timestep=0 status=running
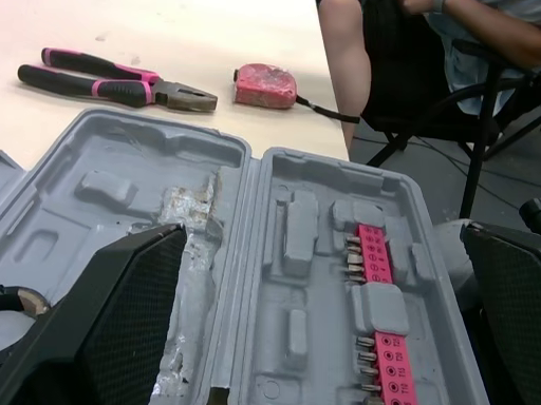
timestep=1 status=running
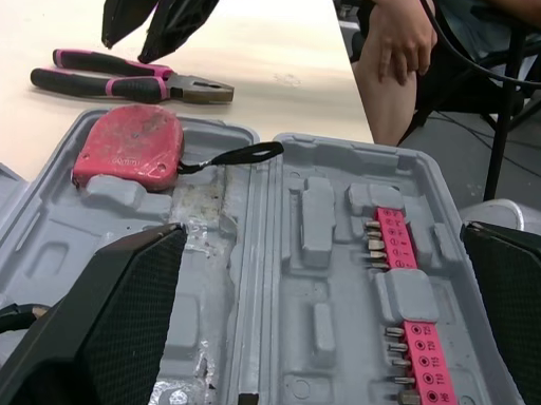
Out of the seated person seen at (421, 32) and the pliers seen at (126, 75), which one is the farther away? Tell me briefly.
Looks like the seated person.
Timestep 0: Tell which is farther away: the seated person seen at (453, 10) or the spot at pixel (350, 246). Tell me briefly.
I'd go with the seated person seen at (453, 10).
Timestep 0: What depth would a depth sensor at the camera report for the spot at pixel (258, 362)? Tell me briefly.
It's roughly 18.9 cm from the lens.
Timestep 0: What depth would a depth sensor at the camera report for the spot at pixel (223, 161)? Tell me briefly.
Estimated at 29.7 cm.
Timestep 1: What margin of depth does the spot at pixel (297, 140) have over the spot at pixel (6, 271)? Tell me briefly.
Looks like 8.5 cm.
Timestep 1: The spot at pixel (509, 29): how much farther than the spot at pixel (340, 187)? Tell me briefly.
Close to 58.4 cm.
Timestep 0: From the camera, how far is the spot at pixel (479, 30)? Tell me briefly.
It's roughly 88.5 cm from the lens.
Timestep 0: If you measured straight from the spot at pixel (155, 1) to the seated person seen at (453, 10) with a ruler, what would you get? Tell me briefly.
That's roughly 66.8 cm.
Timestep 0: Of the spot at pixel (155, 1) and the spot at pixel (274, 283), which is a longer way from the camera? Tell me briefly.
I think the spot at pixel (155, 1).
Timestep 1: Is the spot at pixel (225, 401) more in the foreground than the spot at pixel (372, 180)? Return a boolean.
True
